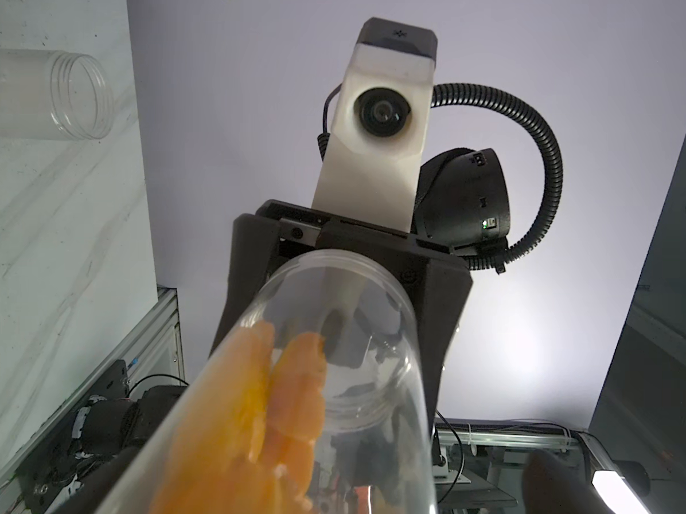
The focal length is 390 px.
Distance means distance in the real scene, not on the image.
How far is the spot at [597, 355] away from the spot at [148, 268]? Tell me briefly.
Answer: Somewhere around 0.925 meters.
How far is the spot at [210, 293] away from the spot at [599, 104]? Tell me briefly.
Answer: Somewhere around 0.798 meters.
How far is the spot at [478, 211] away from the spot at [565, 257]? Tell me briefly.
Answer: Somewhere around 0.620 meters.
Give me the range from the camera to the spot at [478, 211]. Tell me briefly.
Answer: Maybe 0.253 meters.
